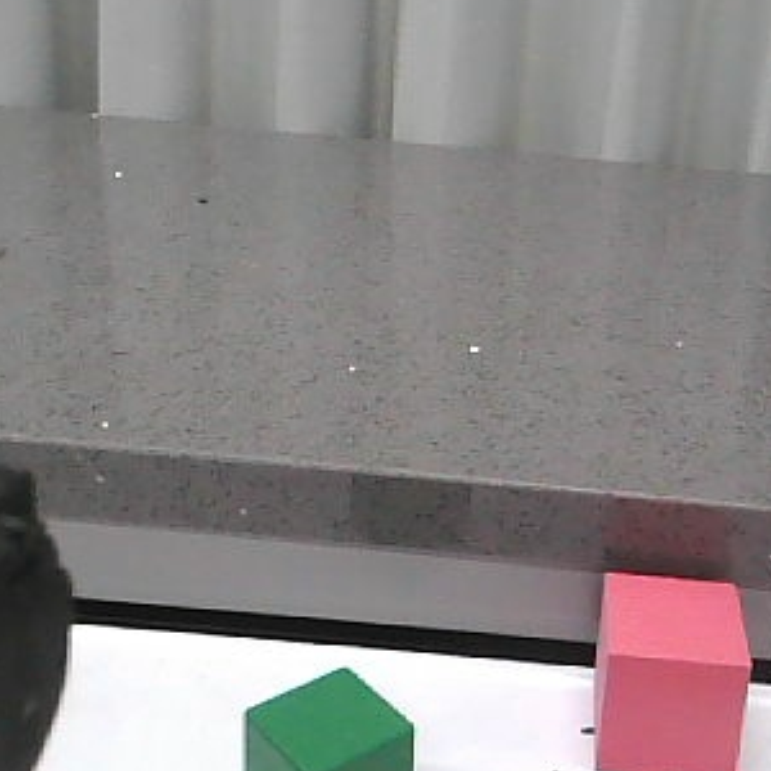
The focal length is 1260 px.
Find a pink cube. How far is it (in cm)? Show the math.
Location: (669, 677)
Endpoints: (598, 671), (746, 685)
Size in pixels = sqrt((746 - 598)**2 + (685 - 671)**2) = 149 px
Real size ~ 6.1 cm
Distance = focal length * real size / size in pixels = 1260 * 6.1 / 149 = 51.6 cm
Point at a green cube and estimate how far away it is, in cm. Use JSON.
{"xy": [327, 746], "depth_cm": 47.0}
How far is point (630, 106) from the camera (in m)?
1.152
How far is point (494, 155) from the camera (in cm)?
115.8
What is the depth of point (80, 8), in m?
1.188
